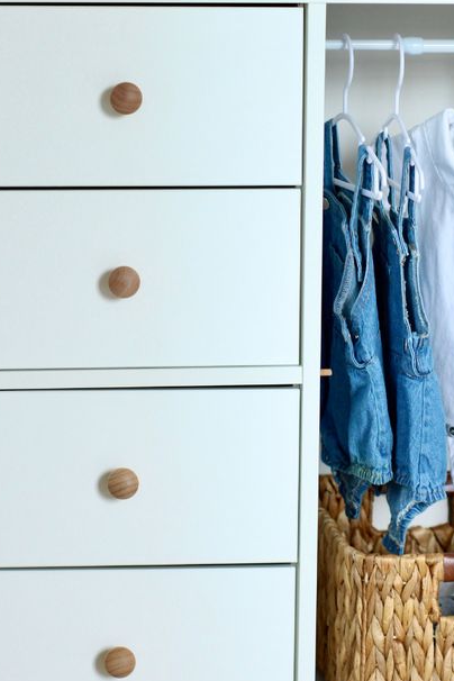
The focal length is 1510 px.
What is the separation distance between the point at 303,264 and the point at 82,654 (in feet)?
1.93

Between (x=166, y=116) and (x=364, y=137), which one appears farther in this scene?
(x=364, y=137)

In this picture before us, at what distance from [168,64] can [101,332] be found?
1.15 ft

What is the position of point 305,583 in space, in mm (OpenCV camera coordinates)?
(104, 325, 2016)

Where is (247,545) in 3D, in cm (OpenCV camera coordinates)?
(3, 27, 200)

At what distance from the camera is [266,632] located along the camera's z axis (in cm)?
202

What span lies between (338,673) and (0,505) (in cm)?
54

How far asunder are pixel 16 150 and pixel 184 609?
0.64 metres

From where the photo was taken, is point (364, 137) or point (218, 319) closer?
point (218, 319)

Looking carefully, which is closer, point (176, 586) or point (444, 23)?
point (176, 586)

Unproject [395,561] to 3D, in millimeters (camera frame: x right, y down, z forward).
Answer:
(229, 302, 2053)

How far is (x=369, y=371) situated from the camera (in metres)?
2.02

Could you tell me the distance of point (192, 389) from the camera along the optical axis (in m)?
1.97

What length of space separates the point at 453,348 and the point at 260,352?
0.33 meters

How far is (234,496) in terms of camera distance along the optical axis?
1.99 m

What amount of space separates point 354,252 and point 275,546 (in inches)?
16.0

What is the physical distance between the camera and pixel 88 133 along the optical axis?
1906 millimetres

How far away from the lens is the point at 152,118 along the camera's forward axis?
191cm

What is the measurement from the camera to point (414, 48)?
2.07 meters

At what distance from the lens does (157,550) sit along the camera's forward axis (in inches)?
78.4

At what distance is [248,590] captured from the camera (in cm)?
201
